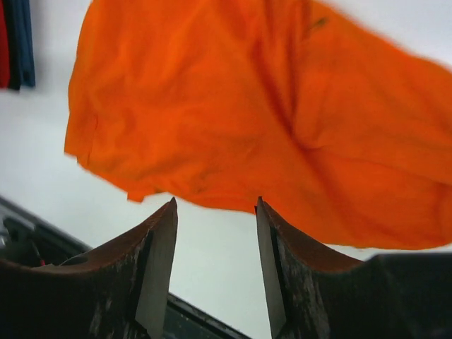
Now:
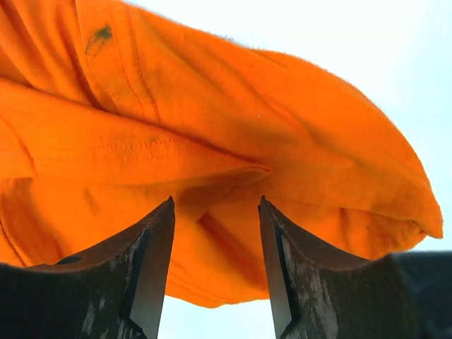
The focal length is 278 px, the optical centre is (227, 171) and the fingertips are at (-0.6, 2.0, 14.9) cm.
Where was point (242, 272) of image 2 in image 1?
[342, 217]
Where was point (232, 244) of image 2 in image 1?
[334, 188]
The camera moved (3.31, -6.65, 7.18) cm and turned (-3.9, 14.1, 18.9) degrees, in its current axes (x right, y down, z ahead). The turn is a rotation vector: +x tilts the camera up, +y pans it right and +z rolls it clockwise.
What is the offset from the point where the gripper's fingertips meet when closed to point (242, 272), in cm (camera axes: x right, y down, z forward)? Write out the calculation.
In image 1: (342, 217)
Lens distortion: small
Without the rotation = (342, 217) rotated by (3.9, -14.1, -18.9) degrees = (274, 169)
Disparity in y = 169 - 272 = -103 px
Pixels from centre = 169 - 171 = -2 px
Depth = (focal length * move down - pixels from centre * move ahead) / disparity = (278 * (-6.65) - (-2) * 7.18) / (-103) = (-1848.7 - (-14.36)) / (-103) = -1834.34 / (-103) = 17.8 cm
Right of the camera = (x - centre x) * depth / focal length = (242 - 227) * 17.8 / 278 = 1.0 cm
Down from the camera = (y - centre y) * depth / focal length = (272 - 171) * 17.8 / 278 = 6.5 cm
Offset = (right, down, depth) - fingertips = (1.0, 6.5, 17.8) - (-0.6, 2.0, 14.9) = (1.6, 4.5, 2.9) cm
Between the fingers? no
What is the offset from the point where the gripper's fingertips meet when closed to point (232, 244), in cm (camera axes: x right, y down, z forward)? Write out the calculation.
In image 1: (334, 188)
Lens distortion: small
Without the rotation = (334, 188) rotated by (3.9, -14.1, -18.9) degrees = (259, 146)
Disparity in y = 146 - 244 = -98 px
Pixels from centre = 146 - 171 = -25 px
Depth = (focal length * move down - pixels from centre * move ahead) / disparity = (278 * (-6.65) - (-25) * 7.18) / (-98) = (-1848.7 - (-179.5)) / (-98) = -1669.2 / (-98) = 17.0 cm
Right of the camera = (x - centre x) * depth / focal length = (232 - 227) * 17.0 / 278 = 0.3 cm
Down from the camera = (y - centre y) * depth / focal length = (244 - 171) * 17.0 / 278 = 4.5 cm
Offset = (right, down, depth) - fingertips = (0.3, 4.5, 17.0) - (-0.6, 2.0, 14.9) = (0.9, 2.5, 2.1) cm
Between the fingers? no
